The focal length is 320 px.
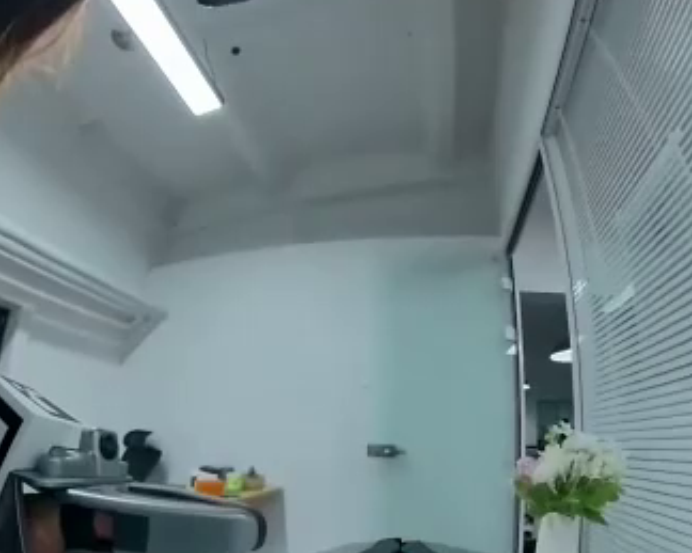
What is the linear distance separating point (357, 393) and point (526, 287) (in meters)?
1.434

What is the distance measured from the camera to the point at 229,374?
235.1 centimetres

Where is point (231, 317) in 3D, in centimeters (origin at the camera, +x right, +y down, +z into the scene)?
(-91.3, 29.2, 257.5)

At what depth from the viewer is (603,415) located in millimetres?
670

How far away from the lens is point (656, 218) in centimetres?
56.3

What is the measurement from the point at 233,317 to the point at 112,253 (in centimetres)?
142.7

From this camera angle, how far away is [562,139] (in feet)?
3.900

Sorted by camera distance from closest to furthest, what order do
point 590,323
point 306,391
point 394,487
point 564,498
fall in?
point 564,498, point 590,323, point 394,487, point 306,391

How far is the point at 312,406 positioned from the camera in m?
2.044

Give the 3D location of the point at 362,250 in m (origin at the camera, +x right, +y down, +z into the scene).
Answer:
(0.117, -0.192, 2.479)

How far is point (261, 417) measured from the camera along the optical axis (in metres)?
2.120

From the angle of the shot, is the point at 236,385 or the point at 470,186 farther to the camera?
the point at 470,186

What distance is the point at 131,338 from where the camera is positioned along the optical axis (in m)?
2.868

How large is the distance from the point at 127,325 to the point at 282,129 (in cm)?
228.9

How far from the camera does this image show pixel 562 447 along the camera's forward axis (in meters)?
0.381

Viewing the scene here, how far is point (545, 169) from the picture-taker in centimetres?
130.3

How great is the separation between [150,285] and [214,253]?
738 mm

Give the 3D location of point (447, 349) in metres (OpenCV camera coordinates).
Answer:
(0.644, 0.444, 1.955)

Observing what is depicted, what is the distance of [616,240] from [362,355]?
163.8cm

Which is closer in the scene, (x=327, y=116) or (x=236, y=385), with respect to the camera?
(x=236, y=385)

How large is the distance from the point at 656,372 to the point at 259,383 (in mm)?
2265

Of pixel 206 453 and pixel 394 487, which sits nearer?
pixel 394 487

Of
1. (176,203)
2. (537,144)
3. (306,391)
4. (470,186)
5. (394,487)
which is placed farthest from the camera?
(176,203)
